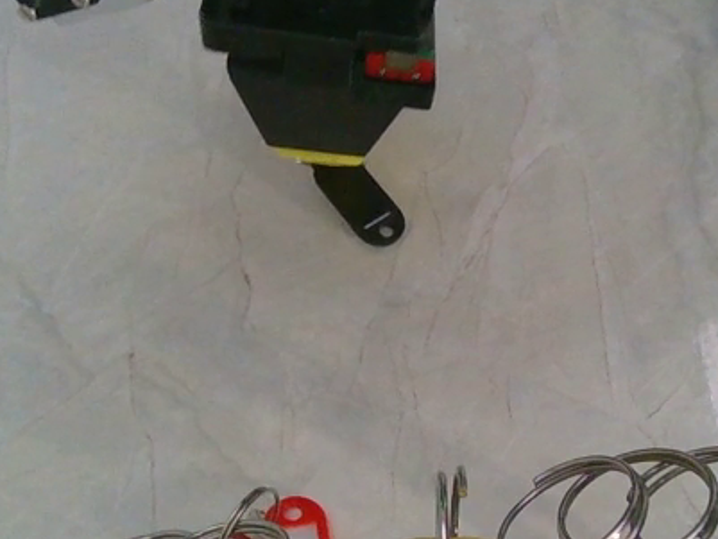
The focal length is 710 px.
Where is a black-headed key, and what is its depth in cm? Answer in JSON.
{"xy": [362, 208], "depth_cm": 29.0}
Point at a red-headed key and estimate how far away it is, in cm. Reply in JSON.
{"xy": [296, 514], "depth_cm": 24.4}
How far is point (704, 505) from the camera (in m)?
0.239
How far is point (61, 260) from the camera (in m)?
0.299
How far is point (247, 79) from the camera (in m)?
0.216
